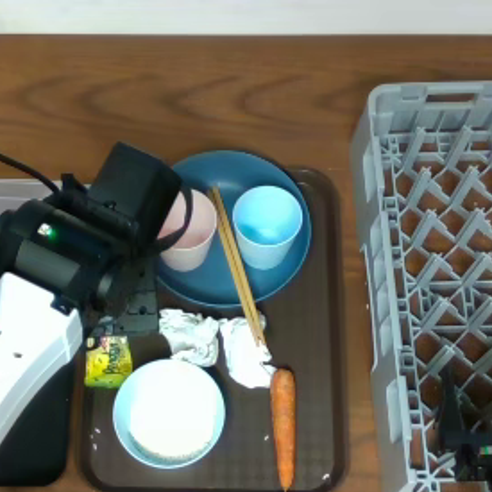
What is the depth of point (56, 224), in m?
0.497
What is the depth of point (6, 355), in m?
0.457
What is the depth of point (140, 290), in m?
0.673
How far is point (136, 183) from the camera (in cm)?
55.3
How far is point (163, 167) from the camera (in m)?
0.571
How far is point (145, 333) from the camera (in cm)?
67.0
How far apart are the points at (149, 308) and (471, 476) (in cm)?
33.1
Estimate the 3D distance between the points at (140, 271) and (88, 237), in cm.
18.1
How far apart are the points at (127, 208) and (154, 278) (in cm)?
13.0
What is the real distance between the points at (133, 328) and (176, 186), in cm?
13.7
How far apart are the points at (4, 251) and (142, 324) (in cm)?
20.3
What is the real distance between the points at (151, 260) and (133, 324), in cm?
5.5
